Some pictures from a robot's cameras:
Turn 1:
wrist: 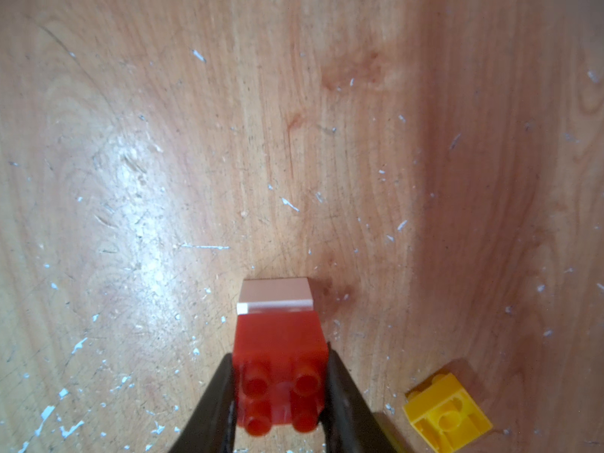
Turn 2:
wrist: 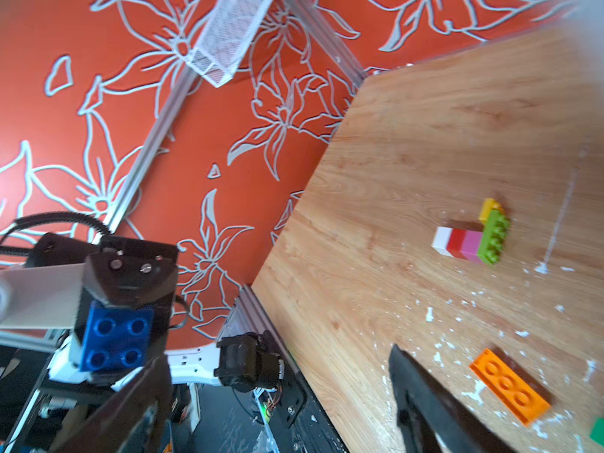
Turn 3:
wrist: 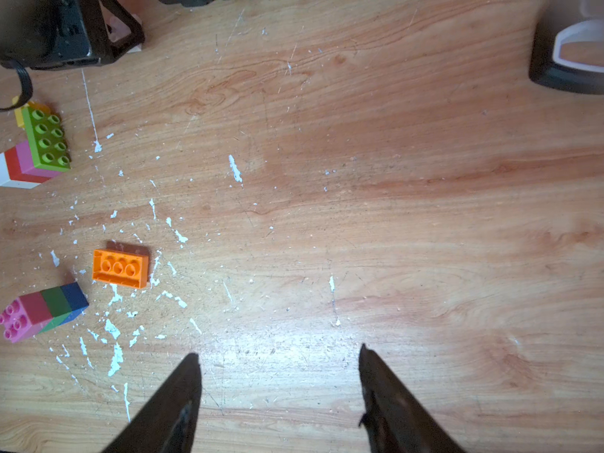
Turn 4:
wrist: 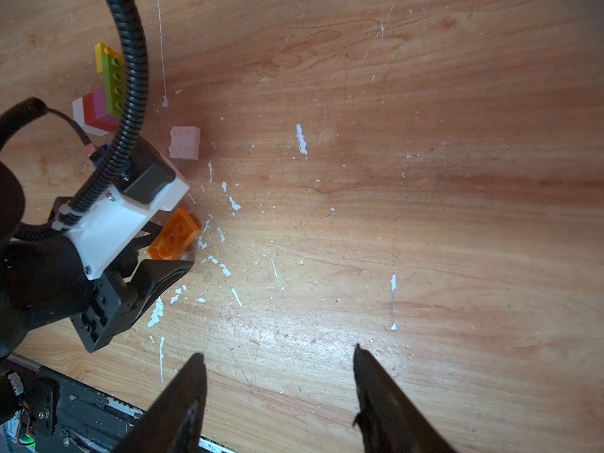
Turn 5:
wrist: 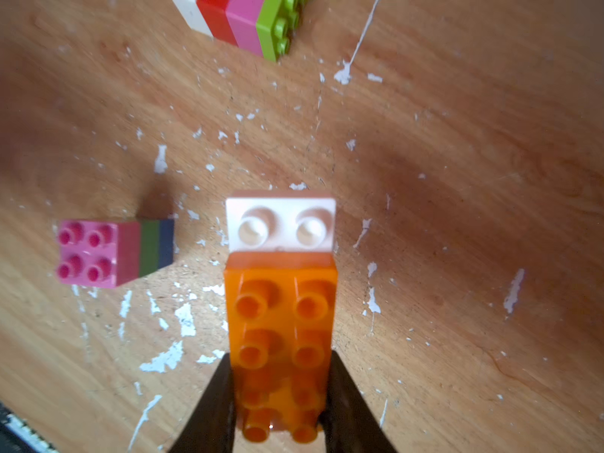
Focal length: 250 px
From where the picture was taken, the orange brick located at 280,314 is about 7.5 cm away.
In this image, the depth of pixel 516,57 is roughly 17.3 cm.
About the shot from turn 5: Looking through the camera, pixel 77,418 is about 18.8 cm away.
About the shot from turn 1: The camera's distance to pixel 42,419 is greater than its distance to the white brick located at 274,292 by 2.1 cm.
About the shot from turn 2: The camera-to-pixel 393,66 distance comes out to 74.3 cm.
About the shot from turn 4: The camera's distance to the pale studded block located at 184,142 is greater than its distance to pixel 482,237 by 6.8 cm.
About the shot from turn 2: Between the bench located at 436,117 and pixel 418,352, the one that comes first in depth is pixel 418,352.
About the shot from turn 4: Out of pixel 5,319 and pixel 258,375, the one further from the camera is pixel 258,375.
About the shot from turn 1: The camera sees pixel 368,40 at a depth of 10.2 cm.
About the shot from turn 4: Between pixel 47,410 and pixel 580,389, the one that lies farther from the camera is pixel 47,410.
